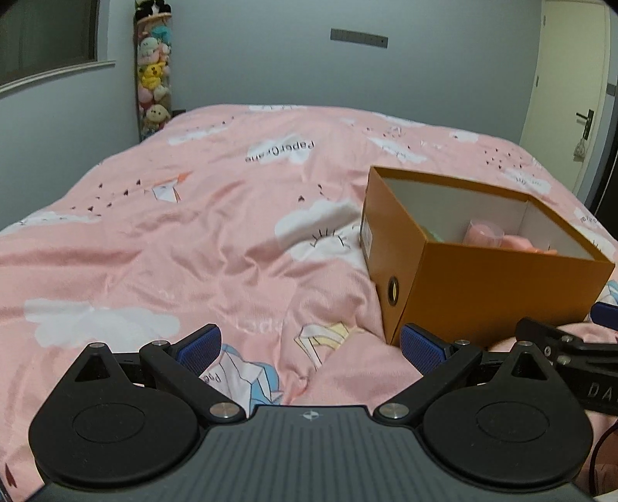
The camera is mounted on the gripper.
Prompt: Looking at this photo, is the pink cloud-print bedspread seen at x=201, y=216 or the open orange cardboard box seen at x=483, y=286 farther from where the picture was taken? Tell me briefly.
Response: The pink cloud-print bedspread lies farther out.

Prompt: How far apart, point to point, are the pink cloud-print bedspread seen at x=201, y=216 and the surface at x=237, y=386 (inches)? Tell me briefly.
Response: 10.6 inches or so.

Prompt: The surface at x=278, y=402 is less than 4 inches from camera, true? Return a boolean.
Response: false

